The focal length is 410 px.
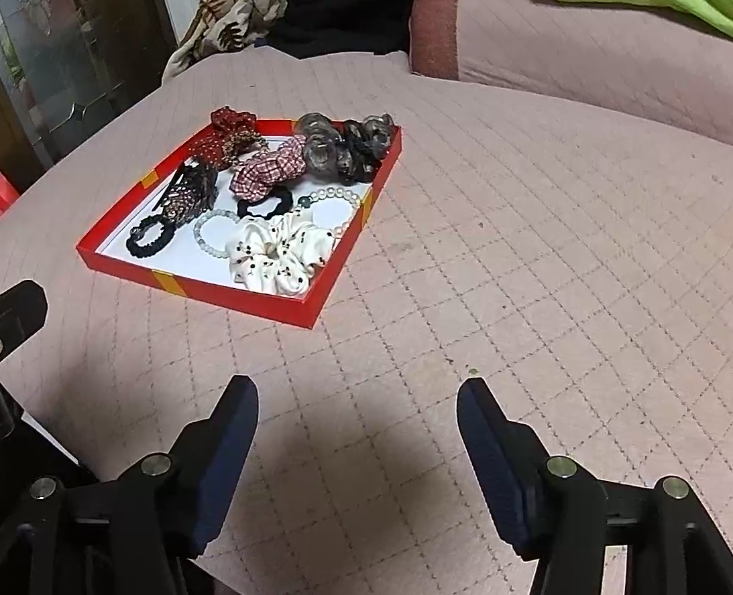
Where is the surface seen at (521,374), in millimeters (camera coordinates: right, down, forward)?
(99, 50, 248)

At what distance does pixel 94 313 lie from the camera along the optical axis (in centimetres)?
31.1

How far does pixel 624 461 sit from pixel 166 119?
30.10 inches

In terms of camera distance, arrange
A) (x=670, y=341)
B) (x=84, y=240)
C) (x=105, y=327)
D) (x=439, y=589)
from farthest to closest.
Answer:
(x=84, y=240) > (x=105, y=327) > (x=670, y=341) > (x=439, y=589)

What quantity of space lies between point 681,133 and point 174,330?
70.8cm

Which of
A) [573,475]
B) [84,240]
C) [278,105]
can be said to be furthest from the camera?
[278,105]

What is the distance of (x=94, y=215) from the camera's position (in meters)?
0.43

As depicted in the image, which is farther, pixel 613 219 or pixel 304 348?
pixel 613 219

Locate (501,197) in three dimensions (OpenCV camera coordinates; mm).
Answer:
(130, -95, 374)

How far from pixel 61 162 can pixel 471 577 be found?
2.785 ft

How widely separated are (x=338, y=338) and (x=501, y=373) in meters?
0.11

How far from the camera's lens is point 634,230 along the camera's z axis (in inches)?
12.98

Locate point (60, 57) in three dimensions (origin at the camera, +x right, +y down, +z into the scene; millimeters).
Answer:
(-818, -630, 729)

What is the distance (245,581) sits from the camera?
0.18 meters

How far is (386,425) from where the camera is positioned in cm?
23.4

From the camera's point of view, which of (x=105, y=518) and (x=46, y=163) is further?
(x=46, y=163)

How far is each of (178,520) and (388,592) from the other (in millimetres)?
165

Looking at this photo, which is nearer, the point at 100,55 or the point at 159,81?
the point at 100,55

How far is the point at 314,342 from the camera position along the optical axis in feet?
0.92

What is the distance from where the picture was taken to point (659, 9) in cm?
41.0

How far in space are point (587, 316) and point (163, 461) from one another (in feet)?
0.94

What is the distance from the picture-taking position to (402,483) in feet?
0.69

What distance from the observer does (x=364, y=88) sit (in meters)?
0.59
